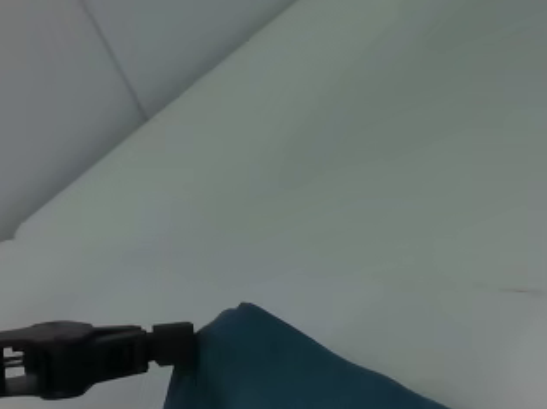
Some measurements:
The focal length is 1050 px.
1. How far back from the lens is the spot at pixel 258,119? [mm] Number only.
941
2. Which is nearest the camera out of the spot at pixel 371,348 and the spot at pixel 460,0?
spot at pixel 371,348
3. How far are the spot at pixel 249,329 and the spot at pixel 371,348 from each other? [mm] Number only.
75
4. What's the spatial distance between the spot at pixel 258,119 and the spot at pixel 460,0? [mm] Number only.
218
